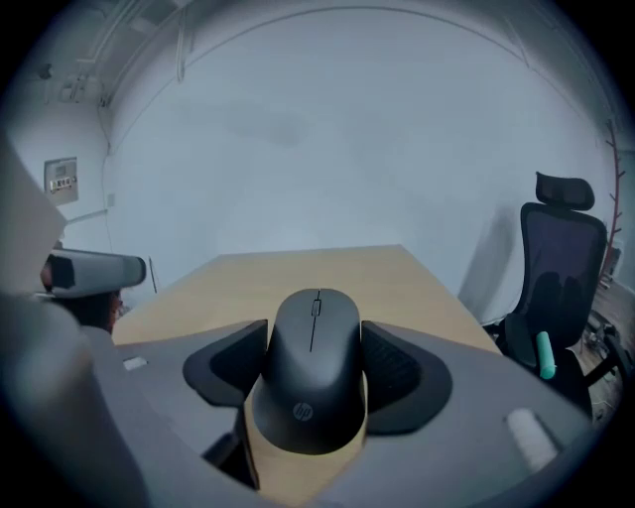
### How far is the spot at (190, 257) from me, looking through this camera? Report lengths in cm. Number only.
89.3

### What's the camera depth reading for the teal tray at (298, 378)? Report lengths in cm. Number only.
Not visible.

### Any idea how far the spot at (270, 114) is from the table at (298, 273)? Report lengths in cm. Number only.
72.5

